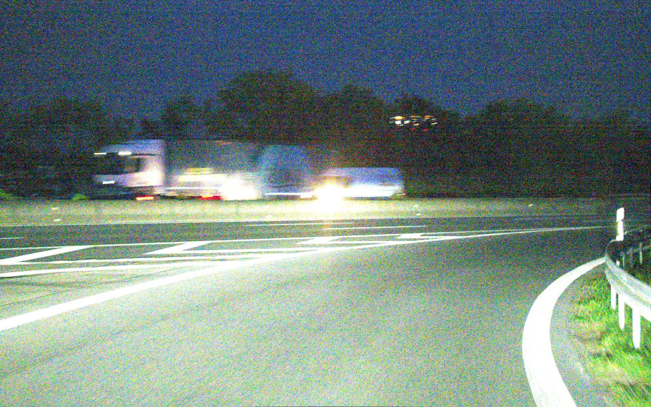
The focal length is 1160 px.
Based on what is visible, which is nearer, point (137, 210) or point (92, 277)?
point (92, 277)

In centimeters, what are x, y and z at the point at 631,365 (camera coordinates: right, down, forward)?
(270, 144, 1019)

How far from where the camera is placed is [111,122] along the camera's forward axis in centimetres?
7616

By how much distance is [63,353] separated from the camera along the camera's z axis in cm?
990

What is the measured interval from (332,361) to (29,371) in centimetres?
263

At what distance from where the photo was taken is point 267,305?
1430 centimetres

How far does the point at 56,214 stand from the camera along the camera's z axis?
39.8 metres

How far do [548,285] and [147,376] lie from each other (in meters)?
11.4

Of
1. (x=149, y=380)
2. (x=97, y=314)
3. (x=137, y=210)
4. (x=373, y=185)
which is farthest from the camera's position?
(x=373, y=185)

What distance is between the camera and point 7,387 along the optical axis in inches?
325

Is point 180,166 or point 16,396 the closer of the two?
point 16,396

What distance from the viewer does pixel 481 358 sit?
1072cm

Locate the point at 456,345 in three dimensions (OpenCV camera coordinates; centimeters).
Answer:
(133, 145, 1161)

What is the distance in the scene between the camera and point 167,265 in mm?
19729

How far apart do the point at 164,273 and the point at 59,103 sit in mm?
58641

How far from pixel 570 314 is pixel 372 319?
10.4ft

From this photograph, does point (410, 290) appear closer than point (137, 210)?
Yes

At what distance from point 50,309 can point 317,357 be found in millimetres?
3902

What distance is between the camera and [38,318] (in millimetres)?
12090

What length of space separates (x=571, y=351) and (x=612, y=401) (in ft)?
8.92

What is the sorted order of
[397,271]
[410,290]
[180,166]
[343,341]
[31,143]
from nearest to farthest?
1. [343,341]
2. [410,290]
3. [397,271]
4. [180,166]
5. [31,143]

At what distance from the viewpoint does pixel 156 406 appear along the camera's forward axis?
7.73m

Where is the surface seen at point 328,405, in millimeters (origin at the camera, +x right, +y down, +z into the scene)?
(37, 1421, 8049)
